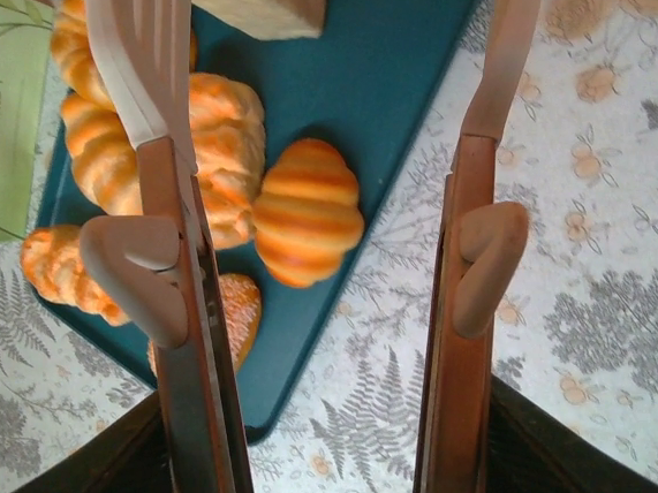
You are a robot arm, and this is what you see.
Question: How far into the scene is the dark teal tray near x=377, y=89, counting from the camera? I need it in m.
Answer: ~0.277 m

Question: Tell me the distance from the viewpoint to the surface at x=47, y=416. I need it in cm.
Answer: ~43.3 cm

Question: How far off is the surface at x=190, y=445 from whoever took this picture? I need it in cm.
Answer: ~7.5 cm

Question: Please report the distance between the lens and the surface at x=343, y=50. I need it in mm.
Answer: ~281 mm

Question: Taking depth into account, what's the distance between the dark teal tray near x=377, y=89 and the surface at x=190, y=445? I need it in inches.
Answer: ~9.7 in

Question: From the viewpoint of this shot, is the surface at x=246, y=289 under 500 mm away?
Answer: Yes

